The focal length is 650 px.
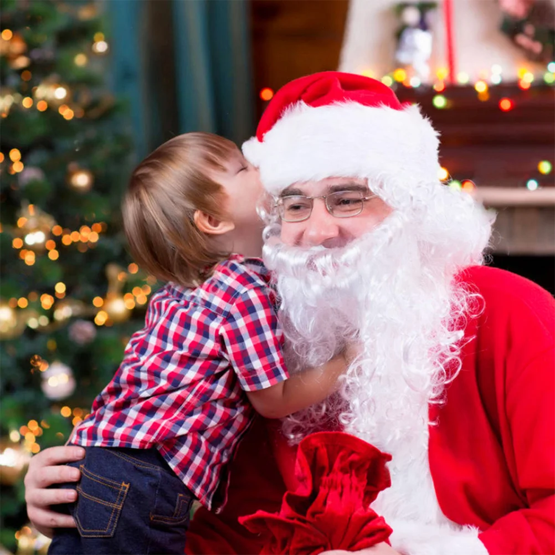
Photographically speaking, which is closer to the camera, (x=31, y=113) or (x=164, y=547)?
(x=164, y=547)

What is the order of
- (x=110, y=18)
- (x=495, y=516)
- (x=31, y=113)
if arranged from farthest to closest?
(x=110, y=18) → (x=31, y=113) → (x=495, y=516)

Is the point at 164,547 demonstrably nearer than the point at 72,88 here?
Yes

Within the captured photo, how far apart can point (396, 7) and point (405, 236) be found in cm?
280

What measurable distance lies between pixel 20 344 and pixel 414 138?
6.58ft

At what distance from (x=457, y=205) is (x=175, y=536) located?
0.93m

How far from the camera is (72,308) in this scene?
9.60 feet

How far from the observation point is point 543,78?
11.0ft

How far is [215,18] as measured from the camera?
4375 millimetres

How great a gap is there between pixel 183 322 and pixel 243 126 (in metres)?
3.34

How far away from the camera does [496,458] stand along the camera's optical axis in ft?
4.14

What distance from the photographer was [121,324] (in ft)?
9.91

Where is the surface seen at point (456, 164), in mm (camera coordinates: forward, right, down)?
(3395, 929, -585)

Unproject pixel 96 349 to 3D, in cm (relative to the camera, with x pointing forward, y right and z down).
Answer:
(291, -81, 32)

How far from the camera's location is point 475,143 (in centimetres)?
339

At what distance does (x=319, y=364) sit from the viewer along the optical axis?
1.41 m

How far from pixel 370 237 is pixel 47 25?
2.15 meters

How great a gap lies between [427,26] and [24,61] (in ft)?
7.04

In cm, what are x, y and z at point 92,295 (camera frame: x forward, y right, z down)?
(300, -85, 8)

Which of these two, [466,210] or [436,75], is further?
[436,75]

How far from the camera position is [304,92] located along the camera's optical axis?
59.0 inches

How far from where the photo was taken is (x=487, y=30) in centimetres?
371

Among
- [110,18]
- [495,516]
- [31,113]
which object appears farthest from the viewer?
[110,18]
